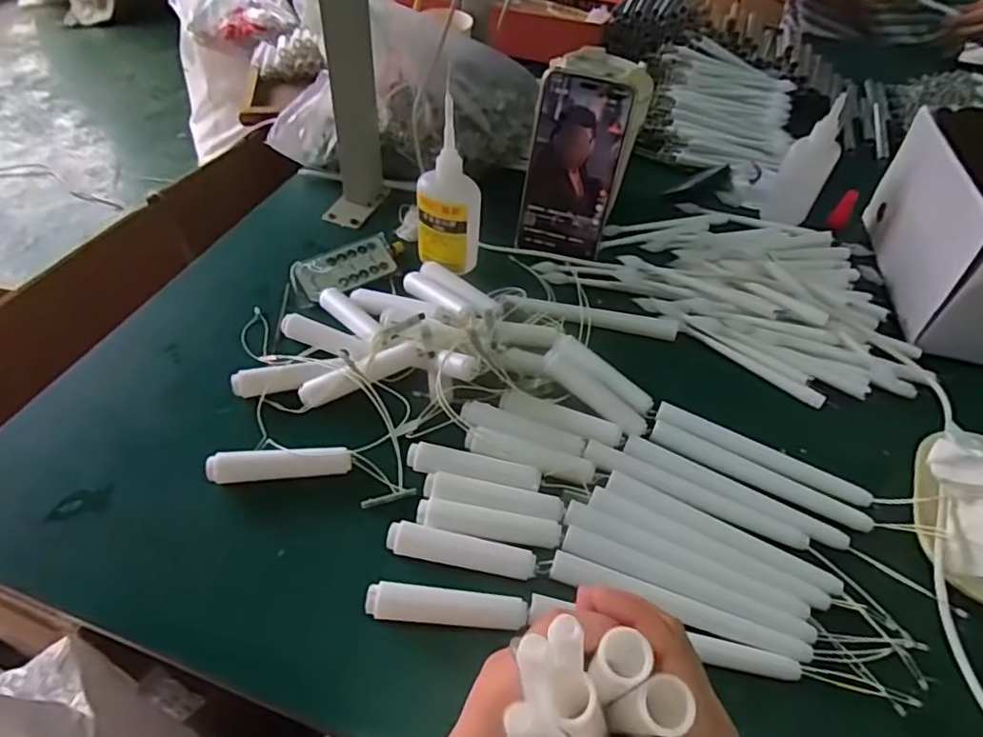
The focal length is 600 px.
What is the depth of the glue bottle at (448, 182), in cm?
51.2
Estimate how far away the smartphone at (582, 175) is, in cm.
53.2
